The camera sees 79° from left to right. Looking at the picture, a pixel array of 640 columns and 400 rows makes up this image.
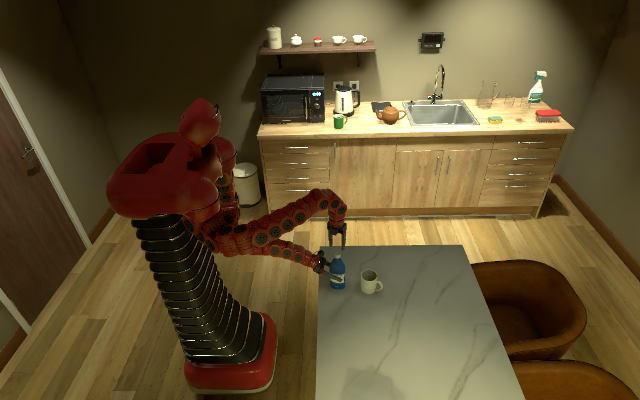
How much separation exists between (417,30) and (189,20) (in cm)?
182.3

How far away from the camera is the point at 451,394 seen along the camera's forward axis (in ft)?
4.890

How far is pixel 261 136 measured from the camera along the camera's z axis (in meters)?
2.984

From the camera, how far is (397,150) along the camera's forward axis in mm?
3079

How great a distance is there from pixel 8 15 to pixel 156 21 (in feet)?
3.103

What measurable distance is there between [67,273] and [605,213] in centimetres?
443.0

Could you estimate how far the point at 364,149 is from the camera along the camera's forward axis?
307.9 cm

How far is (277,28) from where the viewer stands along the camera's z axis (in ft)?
9.747

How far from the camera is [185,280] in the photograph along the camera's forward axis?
5.832ft

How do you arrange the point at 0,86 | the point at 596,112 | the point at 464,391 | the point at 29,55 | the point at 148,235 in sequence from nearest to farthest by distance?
the point at 464,391, the point at 148,235, the point at 0,86, the point at 29,55, the point at 596,112

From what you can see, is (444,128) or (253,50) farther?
(253,50)

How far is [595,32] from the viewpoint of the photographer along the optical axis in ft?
10.092

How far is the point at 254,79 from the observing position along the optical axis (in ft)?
10.993

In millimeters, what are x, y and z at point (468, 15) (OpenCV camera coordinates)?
(1162, -1443, 3020)

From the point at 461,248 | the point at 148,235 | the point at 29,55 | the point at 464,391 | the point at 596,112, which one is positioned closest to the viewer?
the point at 464,391

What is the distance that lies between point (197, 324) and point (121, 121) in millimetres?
2467

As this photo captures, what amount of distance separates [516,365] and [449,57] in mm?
2467

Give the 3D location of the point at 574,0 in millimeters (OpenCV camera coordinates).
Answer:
(1941, -1522, 2945)

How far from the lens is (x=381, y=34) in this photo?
3114 millimetres

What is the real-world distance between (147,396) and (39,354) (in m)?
0.871

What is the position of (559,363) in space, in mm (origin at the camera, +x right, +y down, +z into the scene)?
(1003, 684, 1616)

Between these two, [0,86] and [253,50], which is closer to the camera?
[0,86]
